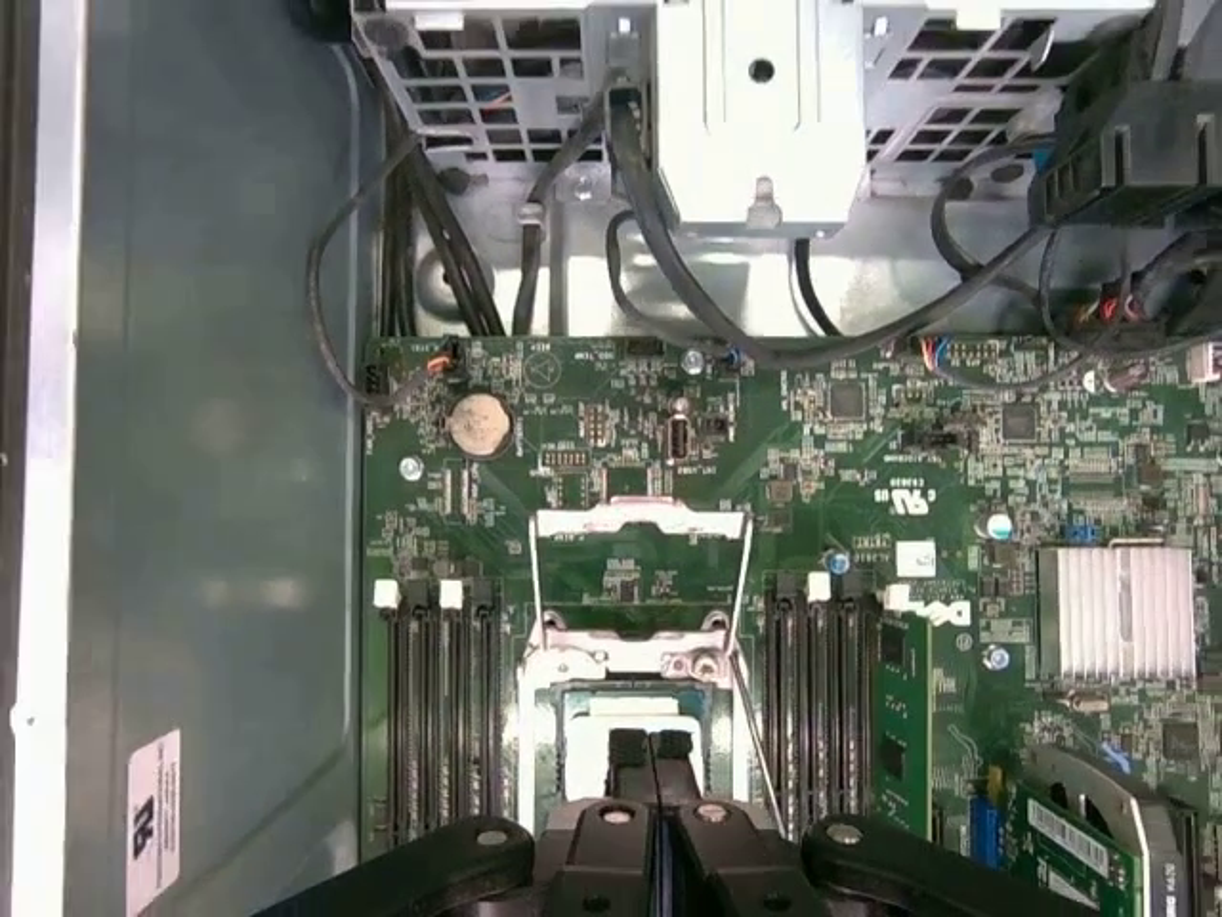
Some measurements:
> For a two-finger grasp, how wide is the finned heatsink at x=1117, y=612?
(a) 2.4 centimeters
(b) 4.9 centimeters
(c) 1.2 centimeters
b
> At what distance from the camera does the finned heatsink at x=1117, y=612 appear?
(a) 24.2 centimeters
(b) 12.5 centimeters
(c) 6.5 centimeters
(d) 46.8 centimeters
a
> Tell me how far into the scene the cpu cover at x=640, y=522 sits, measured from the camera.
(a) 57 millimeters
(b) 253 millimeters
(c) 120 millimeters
b
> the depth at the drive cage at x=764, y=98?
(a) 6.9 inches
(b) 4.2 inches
a
